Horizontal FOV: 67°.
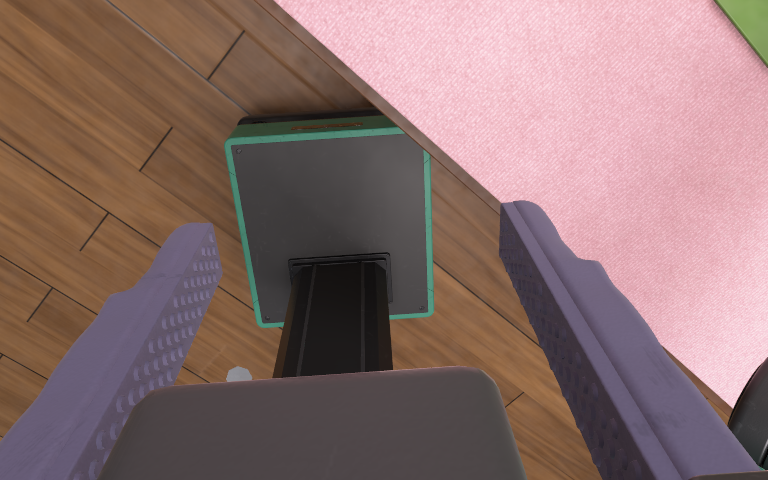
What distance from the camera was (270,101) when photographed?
1.318 m

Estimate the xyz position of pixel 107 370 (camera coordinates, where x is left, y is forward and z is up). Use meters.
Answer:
(0.050, 0.105, -0.023)

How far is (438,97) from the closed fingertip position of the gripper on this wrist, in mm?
411

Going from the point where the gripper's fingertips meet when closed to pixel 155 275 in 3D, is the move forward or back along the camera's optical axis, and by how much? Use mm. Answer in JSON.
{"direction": "back", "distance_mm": 32}

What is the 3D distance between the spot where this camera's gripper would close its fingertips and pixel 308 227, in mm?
1034

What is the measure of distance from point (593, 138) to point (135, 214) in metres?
1.180

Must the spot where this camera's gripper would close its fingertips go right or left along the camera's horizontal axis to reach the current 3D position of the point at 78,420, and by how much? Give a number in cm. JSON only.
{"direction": "left", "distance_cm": 4.2}

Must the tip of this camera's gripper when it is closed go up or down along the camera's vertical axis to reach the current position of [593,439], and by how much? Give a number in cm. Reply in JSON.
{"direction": "down", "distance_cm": 3.5}

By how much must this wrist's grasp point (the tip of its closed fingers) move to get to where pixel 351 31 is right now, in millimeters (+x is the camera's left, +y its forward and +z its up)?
(22, 356, 187)

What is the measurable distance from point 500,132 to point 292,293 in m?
0.677

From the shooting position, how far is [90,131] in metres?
1.335

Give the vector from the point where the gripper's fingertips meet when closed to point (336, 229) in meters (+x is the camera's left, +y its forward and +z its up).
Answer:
(0.090, 1.027, 0.021)

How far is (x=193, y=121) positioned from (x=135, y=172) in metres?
0.195

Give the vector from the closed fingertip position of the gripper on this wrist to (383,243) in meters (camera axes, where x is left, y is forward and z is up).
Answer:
(-0.006, 1.045, -0.008)

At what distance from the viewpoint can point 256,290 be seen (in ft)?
4.110

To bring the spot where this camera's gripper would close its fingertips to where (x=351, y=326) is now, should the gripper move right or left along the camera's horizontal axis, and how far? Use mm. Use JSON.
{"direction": "left", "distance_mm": 49}

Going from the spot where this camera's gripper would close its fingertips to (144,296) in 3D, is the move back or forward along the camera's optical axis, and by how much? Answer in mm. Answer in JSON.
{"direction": "back", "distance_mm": 42}

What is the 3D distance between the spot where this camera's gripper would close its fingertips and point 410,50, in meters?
0.405

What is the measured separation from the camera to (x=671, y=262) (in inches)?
25.19

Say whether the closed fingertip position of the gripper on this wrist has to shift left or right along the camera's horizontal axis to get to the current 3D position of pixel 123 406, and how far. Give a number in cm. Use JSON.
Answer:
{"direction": "left", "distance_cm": 3.8}
